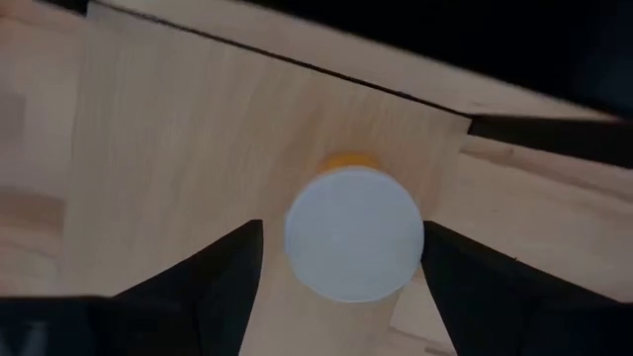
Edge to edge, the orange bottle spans 5 cm.
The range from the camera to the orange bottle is 10 cm.
